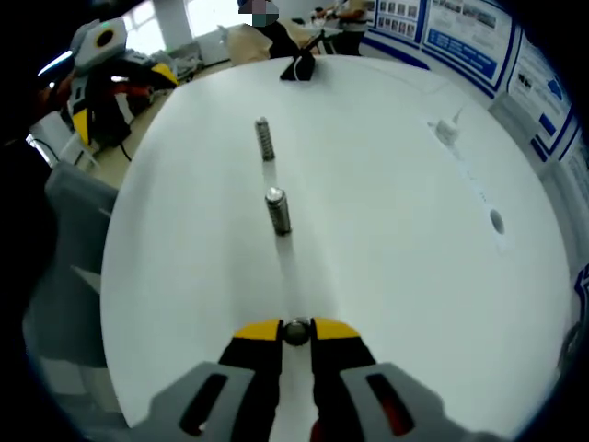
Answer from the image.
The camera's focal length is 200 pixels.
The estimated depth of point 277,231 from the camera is 17.7 cm.
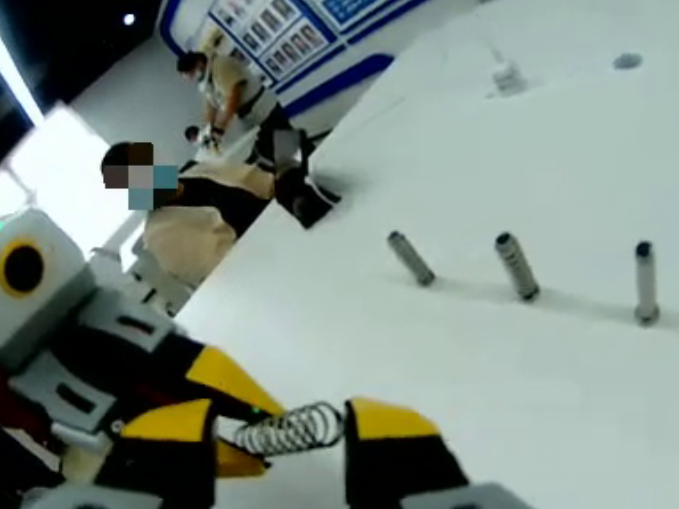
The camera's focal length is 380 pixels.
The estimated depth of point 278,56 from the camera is 309.9 cm.
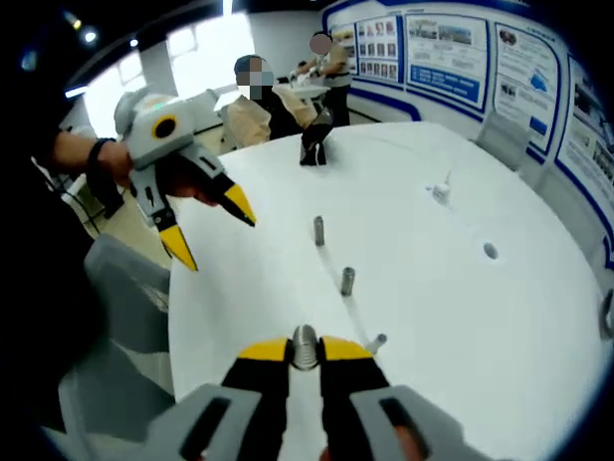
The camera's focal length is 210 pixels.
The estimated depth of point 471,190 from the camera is 43.0 cm.
